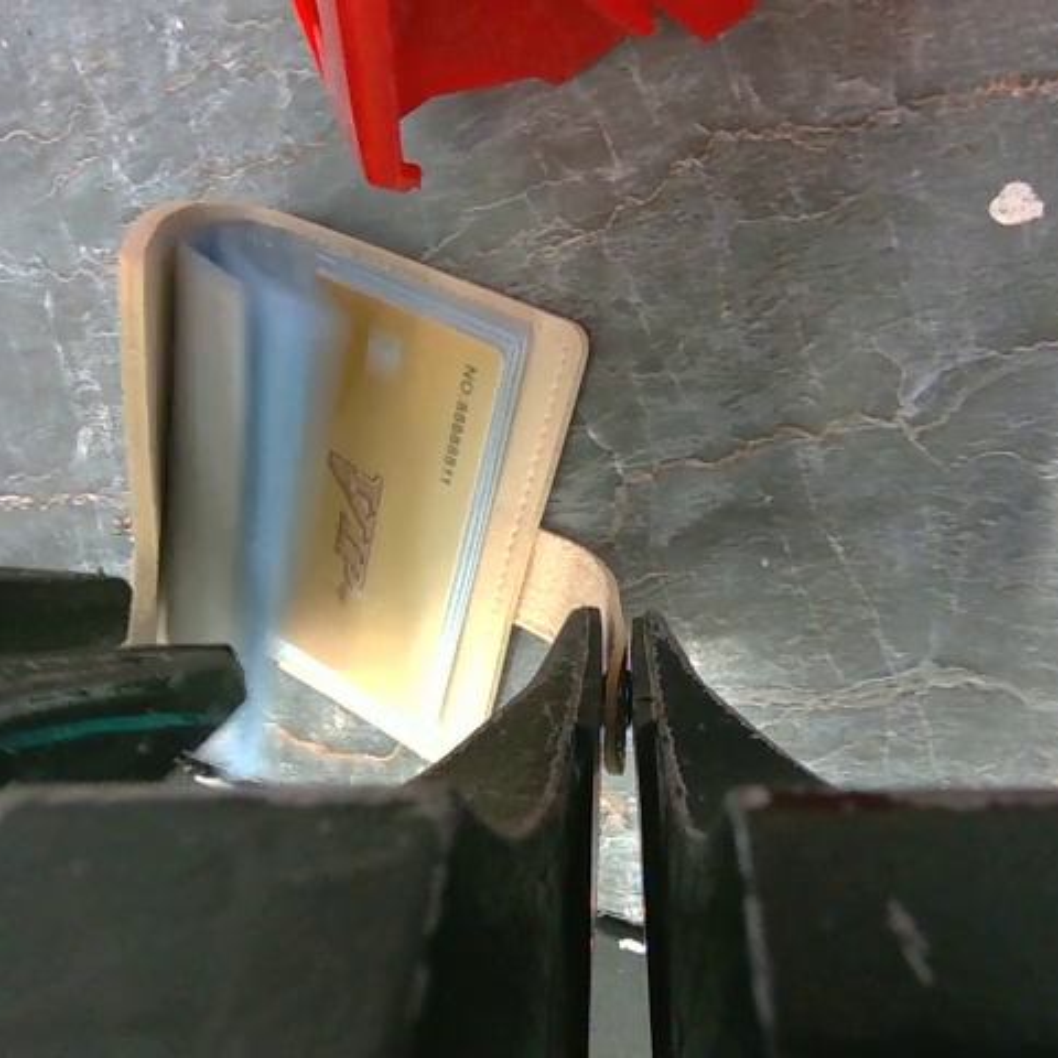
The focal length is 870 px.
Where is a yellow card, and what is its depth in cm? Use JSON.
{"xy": [415, 406], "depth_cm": 16.8}
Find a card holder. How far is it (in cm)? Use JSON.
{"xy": [527, 578], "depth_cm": 17.6}
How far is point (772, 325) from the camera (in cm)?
14.7
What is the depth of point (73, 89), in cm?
19.9
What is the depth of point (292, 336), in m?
0.169
